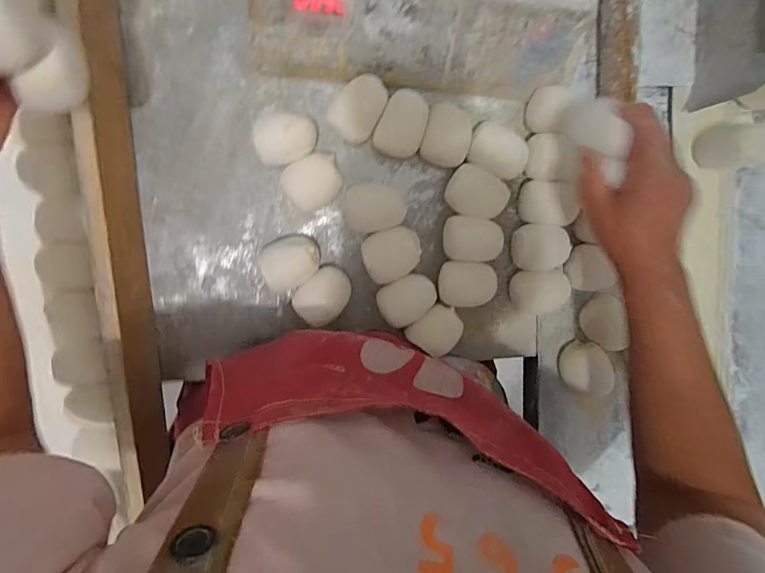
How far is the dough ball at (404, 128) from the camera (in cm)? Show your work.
Endpoints: (417, 92), (388, 156)
Real span ≈ 7.5 cm
Apparent span = √((417 − 388)² + (156 − 92)²) = 70 px
Focal length ≈ 440 px
Depth = focal length × real span ÷ apparent span = 440 × 7.5 ÷ 70 = 47.1 cm
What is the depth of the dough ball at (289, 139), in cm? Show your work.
Endpoints: (251, 136), (318, 136)
Real span ≈ 6.9 cm
Apparent span = 318 − 251 = 67 px
Depth = focal length × real span ÷ apparent span = 440 × 6.9 ÷ 67 = 45.3 cm
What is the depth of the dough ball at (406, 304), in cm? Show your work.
Endpoints: (380, 313), (435, 286)
Real span ≈ 6.8 cm
Apparent span = √((435 − 380)² + (313 − 286)²) = 61 px
Depth = focal length × real span ÷ apparent span = 440 × 6.8 ÷ 61 = 49.0 cm
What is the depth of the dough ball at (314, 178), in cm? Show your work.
Endpoints: (285, 195), (339, 170)
Real span ≈ 6.3 cm
Apparent span = √((339 − 285)² + (195 − 170)²) = 60 px
Depth = focal length × real span ÷ apparent span = 440 × 6.3 ÷ 60 = 46.2 cm
